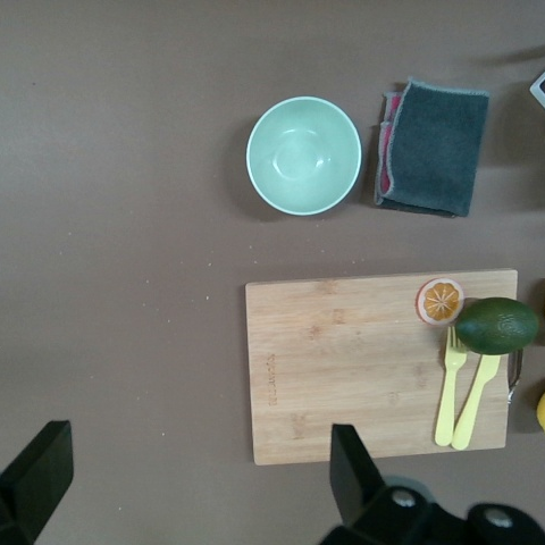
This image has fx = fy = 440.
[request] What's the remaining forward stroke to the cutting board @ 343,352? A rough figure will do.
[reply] About 36 cm, forward only.
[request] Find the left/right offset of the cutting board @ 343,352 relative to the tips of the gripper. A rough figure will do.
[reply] Something like 15 cm to the right.
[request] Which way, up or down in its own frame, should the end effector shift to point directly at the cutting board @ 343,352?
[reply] You'd move down.
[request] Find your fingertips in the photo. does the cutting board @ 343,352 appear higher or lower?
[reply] In the photo, the cutting board @ 343,352 appears higher than the fingertips.
